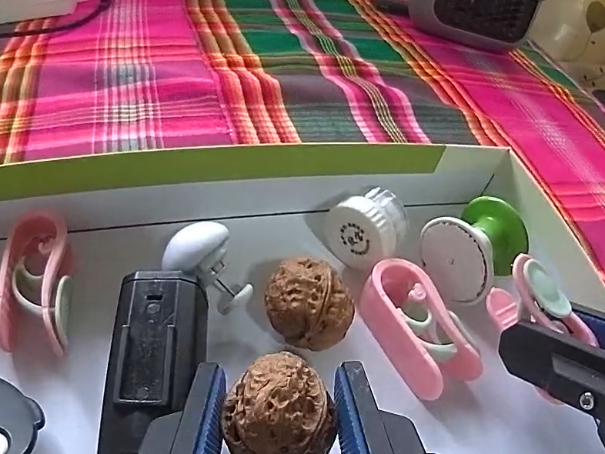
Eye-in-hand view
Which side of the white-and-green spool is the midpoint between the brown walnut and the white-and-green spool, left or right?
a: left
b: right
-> a: left
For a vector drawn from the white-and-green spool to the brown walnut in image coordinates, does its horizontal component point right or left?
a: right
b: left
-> b: left
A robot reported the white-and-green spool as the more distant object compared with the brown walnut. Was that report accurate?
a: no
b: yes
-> b: yes
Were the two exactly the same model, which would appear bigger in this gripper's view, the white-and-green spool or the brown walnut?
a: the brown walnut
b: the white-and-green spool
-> a: the brown walnut
